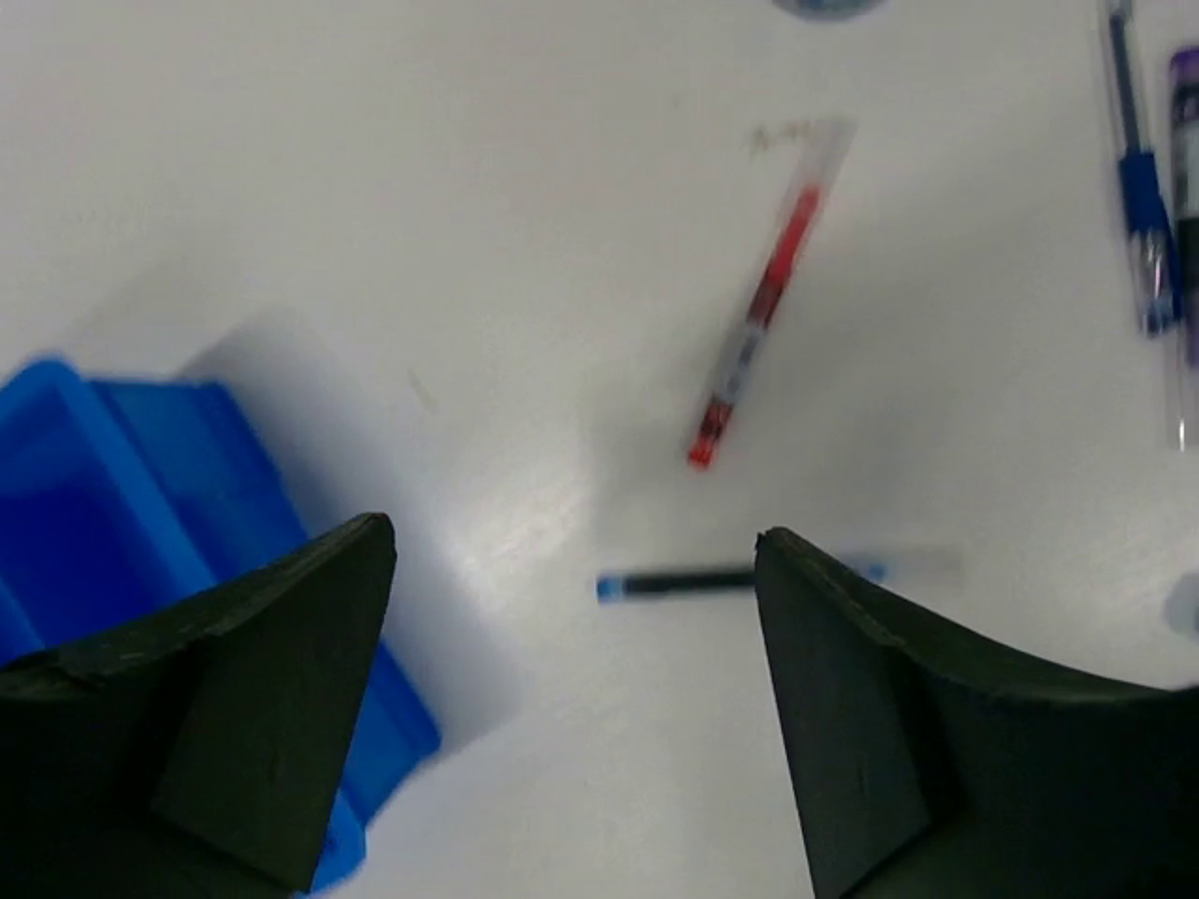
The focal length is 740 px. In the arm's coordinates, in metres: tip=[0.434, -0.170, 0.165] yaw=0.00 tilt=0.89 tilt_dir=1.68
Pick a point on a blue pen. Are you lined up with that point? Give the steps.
Blue pen: at (1151, 242)
Where the gripper would land if lowered vertically: (637, 496)
Error right in the image: about 0.185 m
Error up in the image: about 0.093 m
Image right, in the arm's axes = (cos(yaw), sin(yaw)) = (cos(0.00), sin(0.00)) = (1.000, 0.000)
Image up, in the arm's axes = (-sin(yaw), cos(yaw)) = (0.000, 1.000)
Move = error right * image right + error up * image up = 0.185 * (1.000, 0.000) + 0.093 * (0.000, 1.000) = (0.185, 0.093) m
Target = tip + move = (0.434, -0.170) + (0.185, 0.093) = (0.619, -0.077) m
Length of the move = sqrt(0.185^2 + 0.093^2) = 0.207 m
Lined up (within 0.02 m)? 0.207 >= 0.02, so no
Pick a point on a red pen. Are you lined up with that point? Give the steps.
Red pen: at (830, 135)
Where the gripper would land if lowered vertically: (637, 496)
Error right in the image: about 0.075 m
Error up in the image: about 0.139 m
Image right, in the arm's axes = (cos(yaw), sin(yaw)) = (cos(0.00), sin(0.00)) = (1.000, 0.000)
Image up, in the arm's axes = (-sin(yaw), cos(yaw)) = (0.000, 1.000)
Move = error right * image right + error up * image up = 0.075 * (1.000, 0.000) + 0.139 * (0.000, 1.000) = (0.075, 0.139) m
Target = tip + move = (0.434, -0.170) + (0.075, 0.139) = (0.509, -0.031) m
Length of the move = sqrt(0.075^2 + 0.139^2) = 0.158 m
Lined up (within 0.02 m)? 0.158 >= 0.02, so no
